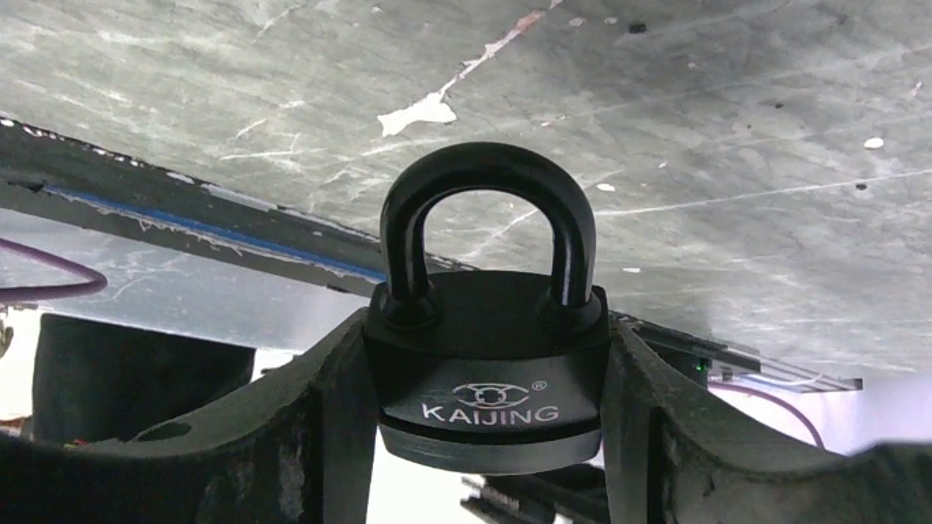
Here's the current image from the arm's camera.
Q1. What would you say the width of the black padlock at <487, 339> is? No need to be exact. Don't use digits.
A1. Two inches.

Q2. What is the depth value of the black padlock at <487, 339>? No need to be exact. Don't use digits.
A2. Five inches.

